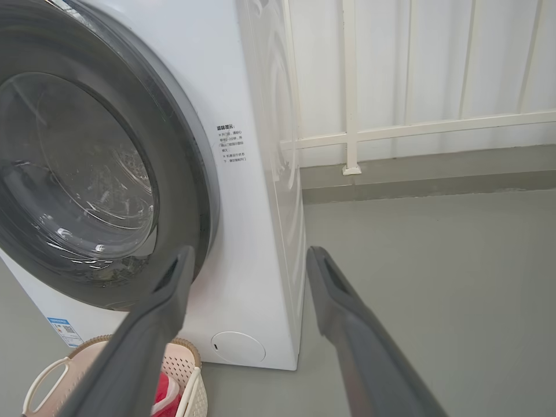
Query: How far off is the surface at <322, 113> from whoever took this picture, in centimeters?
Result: Approximately 110.1 centimeters.
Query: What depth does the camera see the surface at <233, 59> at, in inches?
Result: It's 11.5 inches away.
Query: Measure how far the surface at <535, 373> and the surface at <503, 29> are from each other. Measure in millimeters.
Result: The distance is about 983 millimeters.
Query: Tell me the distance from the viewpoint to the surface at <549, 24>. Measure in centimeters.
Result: Looks like 92.1 centimeters.
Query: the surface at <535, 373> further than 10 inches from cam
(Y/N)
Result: Y
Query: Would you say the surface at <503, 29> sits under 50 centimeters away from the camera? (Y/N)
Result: N
